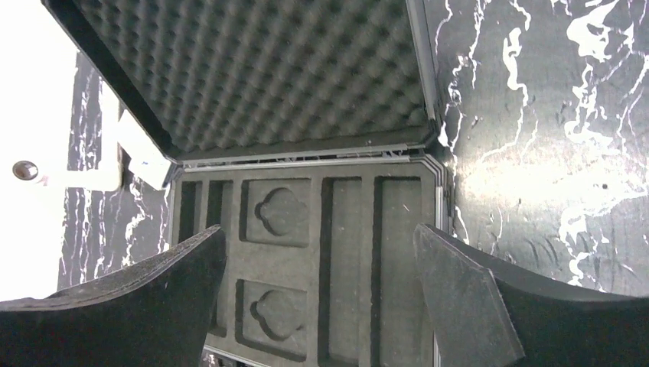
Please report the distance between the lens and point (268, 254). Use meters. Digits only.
0.336
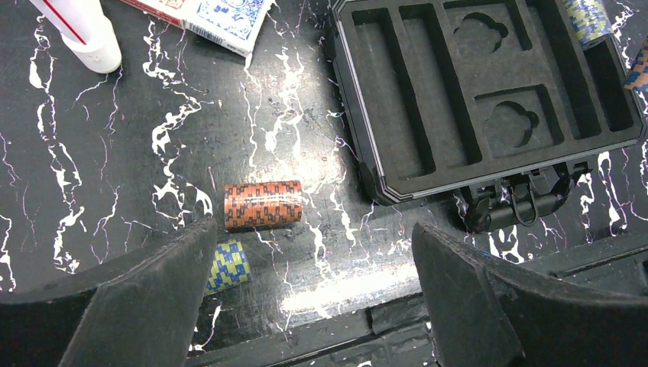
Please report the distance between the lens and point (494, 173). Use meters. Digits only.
0.318
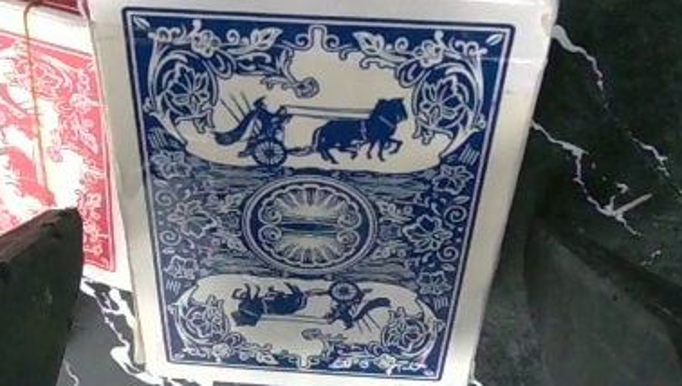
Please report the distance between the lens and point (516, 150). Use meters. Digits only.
0.121
